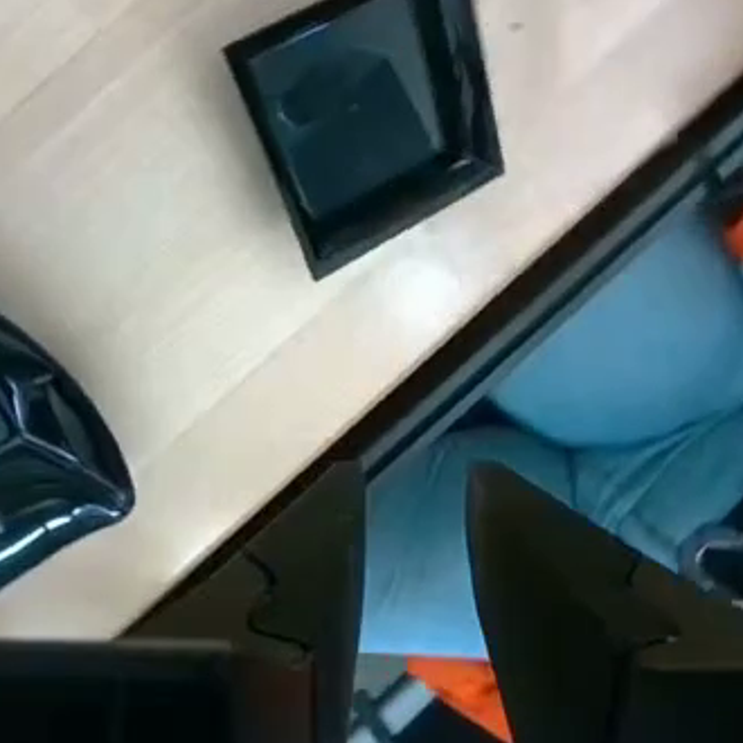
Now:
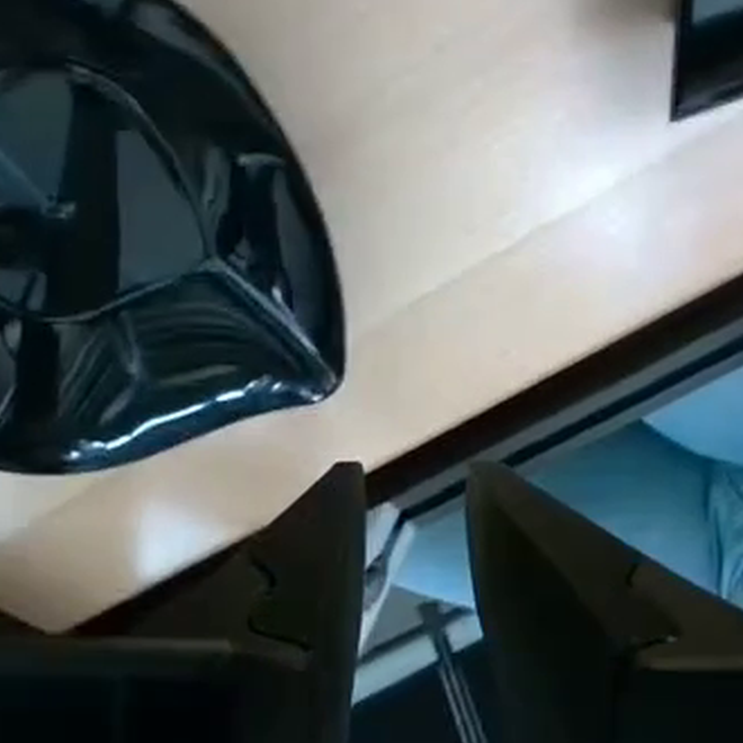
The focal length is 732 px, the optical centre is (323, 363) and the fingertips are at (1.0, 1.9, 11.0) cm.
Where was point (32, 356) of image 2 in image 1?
out of view
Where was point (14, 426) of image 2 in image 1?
out of view
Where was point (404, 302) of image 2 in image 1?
[172, 437]
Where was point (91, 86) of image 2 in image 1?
out of view
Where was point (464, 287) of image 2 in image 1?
[218, 413]
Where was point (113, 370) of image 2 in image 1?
out of view
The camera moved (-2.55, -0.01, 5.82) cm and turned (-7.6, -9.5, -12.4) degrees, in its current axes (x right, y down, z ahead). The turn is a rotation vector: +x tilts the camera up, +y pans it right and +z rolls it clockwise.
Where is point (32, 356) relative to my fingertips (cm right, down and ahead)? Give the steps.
Match in image 1: out of view, so can't triangulate
Depth ≈ 12.5 cm
Right of the camera = (x − centre x) × depth ÷ focal length = (32 − 323) × 12.5 ÷ 732 = -5.0 cm
Down from the camera = (y − centre y) × depth ÷ focal length = (356 − 363) × 12.5 ÷ 732 = -0.1 cm
From the fingertips = (right, down, depth) − fingertips = (-5.0, -0.1, 12.5) − (1.0, 1.9, 11.0) = (-6.0, -2.0, 1.5) cm
If I closed now, would that point be between the fingertips? no
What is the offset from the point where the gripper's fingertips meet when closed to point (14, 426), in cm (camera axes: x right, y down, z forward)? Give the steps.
Match in image 1: out of view, so can't triangulate
Depth ≈ 13.2 cm
Right of the camera = (x − centre x) × depth ÷ focal length = (14 − 323) × 13.2 ÷ 732 = -5.6 cm
Down from the camera = (y − centre y) × depth ÷ focal length = (426 − 363) × 13.2 ÷ 732 = 1.1 cm
From the fingertips = (right, down, depth) − fingertips = (-5.6, 1.1, 13.2) − (1.0, 1.9, 11.0) = (-6.6, -0.8, 2.2) cm
If I closed now, would that point be between the fingertips? no
